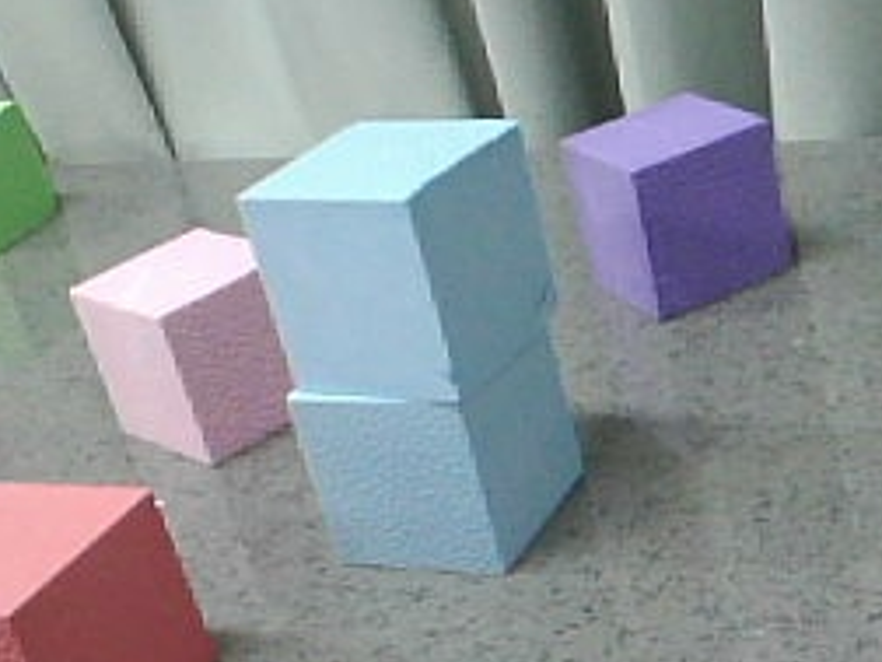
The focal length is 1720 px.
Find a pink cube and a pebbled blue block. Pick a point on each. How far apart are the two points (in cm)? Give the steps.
Pink cube: at (176, 327), depth ≈ 59.3 cm
Pebbled blue block: at (404, 246), depth ≈ 46.0 cm
Offset in the image plane ≈ 9.3 cm
Depth offset = 59.3 - 46.0 = 13.3 cm
Distance = √(offset in the image plane² + depth offset²) = √(9.3² + 13.3²) = 16.2 cm
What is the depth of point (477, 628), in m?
0.494
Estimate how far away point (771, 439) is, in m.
0.554
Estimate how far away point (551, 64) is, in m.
0.846
